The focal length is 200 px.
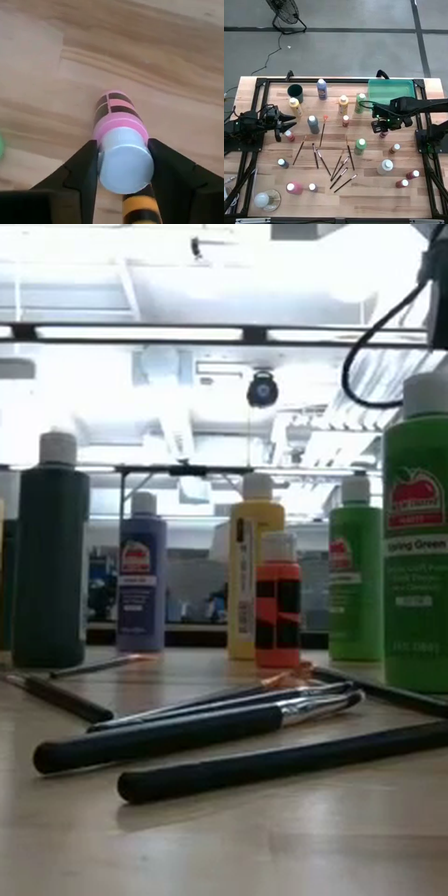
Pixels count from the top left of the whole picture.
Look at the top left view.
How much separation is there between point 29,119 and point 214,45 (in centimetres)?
18.3

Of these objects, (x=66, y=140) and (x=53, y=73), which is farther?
(x=66, y=140)

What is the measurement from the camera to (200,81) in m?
0.18

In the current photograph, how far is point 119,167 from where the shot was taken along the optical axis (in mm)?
89

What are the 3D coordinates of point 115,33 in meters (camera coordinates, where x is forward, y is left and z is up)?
(0.170, -0.003, 0.066)

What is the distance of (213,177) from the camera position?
2.57 inches

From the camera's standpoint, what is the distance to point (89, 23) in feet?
0.55

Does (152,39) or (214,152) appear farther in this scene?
(214,152)

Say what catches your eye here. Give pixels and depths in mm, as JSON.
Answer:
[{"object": "pale cap", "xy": [119, 140], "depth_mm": 90}]

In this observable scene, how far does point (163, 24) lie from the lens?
0.17m

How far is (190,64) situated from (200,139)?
2.90 inches

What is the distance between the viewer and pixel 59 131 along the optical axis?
8.02 inches

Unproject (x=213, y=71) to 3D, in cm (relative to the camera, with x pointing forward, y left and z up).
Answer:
(17.7, -8.8, 3.5)

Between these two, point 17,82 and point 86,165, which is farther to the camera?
point 17,82

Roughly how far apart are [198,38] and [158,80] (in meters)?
0.05

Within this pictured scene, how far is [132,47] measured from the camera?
17.3cm

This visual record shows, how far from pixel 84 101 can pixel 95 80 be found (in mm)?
23

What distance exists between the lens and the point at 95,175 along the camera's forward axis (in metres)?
0.08
